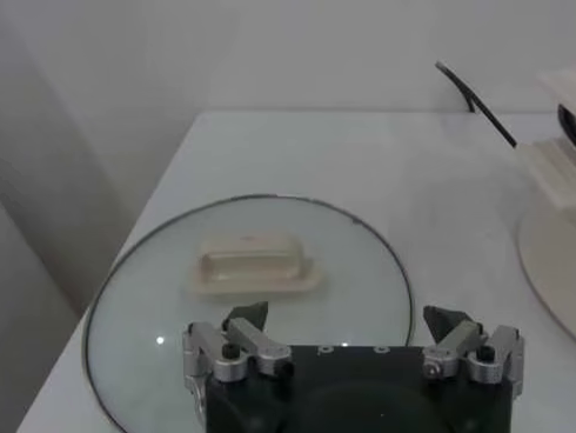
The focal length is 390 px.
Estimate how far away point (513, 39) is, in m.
0.567
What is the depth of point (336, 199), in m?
0.468
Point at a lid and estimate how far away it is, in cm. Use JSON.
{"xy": [354, 310], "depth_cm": 34.5}
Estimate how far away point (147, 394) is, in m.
0.283
